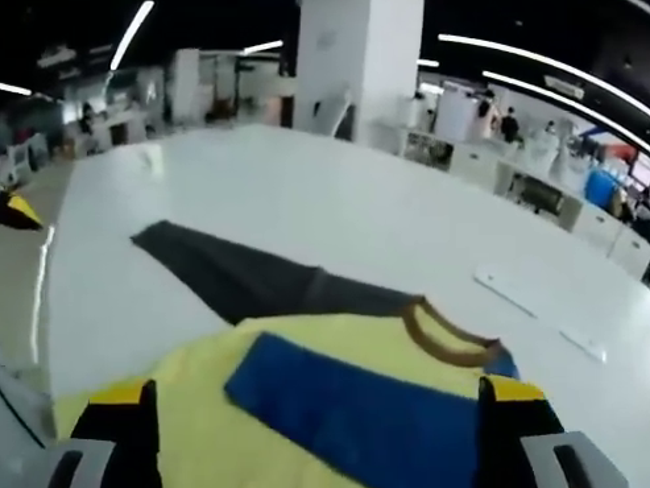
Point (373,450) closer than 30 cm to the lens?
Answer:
yes
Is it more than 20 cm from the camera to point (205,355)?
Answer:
yes
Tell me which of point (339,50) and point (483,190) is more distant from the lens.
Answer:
point (339,50)
